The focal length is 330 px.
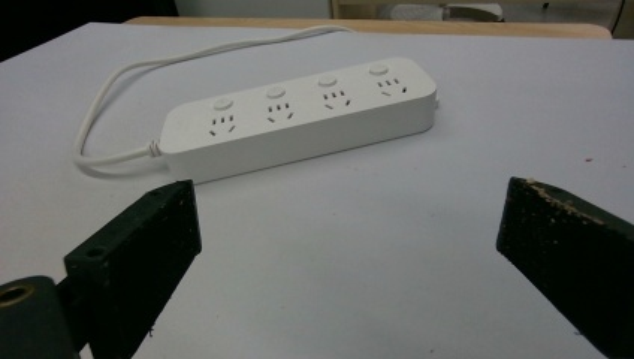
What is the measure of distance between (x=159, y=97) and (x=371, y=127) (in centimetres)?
24.6

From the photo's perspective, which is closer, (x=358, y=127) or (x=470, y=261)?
(x=470, y=261)

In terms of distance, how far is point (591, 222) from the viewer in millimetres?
68

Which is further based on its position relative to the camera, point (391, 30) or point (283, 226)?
point (391, 30)

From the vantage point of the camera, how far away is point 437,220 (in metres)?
0.19

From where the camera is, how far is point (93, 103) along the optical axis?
342 mm

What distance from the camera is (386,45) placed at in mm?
369

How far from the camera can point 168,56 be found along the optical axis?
0.44m

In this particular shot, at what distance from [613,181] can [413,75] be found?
142mm

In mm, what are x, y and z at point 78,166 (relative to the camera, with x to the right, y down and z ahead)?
(-205, -11, 278)

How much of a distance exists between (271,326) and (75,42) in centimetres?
65.5

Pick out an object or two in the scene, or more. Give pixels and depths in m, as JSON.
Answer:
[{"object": "strip", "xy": [299, 115], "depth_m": 0.228}]

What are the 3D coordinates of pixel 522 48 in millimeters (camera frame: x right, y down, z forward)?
(207, -131, 324)

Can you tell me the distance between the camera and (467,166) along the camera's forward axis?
21.4 centimetres

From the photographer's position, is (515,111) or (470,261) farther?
(515,111)

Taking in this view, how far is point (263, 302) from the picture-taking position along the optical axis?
0.16 m

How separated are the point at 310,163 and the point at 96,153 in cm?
19.8

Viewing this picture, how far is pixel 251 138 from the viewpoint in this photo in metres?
0.22
